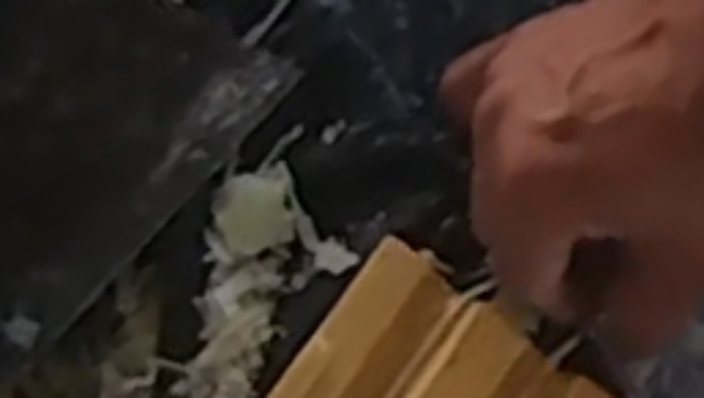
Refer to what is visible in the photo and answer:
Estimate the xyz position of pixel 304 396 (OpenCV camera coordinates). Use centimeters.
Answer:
(-1.5, 6.3, 50.9)

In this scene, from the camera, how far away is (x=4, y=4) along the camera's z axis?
0.558 m

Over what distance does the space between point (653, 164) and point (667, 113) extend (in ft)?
0.050

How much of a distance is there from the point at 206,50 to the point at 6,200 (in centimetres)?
8.5

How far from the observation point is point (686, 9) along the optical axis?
47.0 centimetres

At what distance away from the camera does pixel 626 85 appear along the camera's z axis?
470 millimetres

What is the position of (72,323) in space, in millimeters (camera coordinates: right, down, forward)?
(-93, 41, 527)

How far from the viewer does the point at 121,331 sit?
0.536 m

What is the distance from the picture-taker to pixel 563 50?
0.488 meters

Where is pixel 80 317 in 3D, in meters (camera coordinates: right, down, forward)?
(-0.091, 0.040, 0.530)

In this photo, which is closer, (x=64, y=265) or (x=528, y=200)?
(x=528, y=200)

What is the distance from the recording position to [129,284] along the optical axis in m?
0.535

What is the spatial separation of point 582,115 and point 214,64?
14.0 centimetres

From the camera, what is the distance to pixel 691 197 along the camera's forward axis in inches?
18.50

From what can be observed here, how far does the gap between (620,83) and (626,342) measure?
9.2cm

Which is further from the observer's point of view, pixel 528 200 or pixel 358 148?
pixel 358 148

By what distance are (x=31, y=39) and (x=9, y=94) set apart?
0.021 metres

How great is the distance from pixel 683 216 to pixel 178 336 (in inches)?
6.65

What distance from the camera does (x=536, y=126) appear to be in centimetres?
47.4

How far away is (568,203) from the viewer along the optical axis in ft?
1.555

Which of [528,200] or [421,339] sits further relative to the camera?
[421,339]
